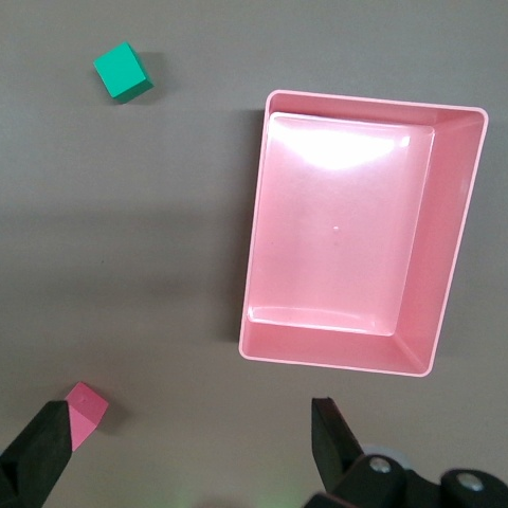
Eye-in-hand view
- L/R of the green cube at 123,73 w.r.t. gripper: Left.
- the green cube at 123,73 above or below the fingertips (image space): Above.
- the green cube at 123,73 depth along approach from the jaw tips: 36.3 cm.
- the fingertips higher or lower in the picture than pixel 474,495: Higher.
